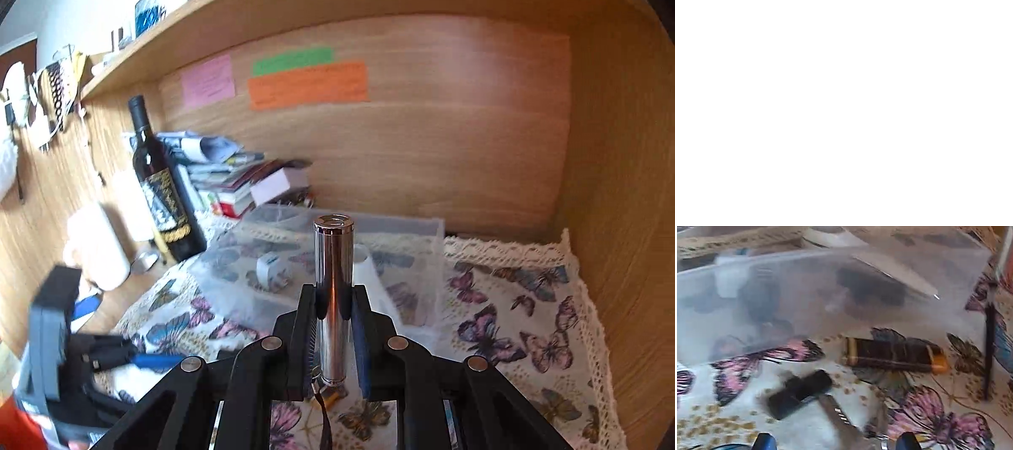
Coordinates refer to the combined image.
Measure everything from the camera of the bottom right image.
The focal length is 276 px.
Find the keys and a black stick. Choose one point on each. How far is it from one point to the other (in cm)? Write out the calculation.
Keys: at (860, 442), depth ≈ 15.4 cm
Black stick: at (799, 392), depth ≈ 16.8 cm
Offset in the image plane ≈ 4.6 cm
Depth offset = 16.8 - 15.4 = 1.4 cm
Total distance = √(offset in the image plane² + depth offset²) = √(4.6² + 1.4²) = 4.8 cm
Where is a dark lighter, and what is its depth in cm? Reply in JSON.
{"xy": [895, 357], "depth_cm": 18.8}
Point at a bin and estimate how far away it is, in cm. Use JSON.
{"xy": [815, 280], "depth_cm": 15.8}
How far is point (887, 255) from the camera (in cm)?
16.5
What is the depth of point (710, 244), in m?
0.252
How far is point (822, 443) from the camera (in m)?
0.151
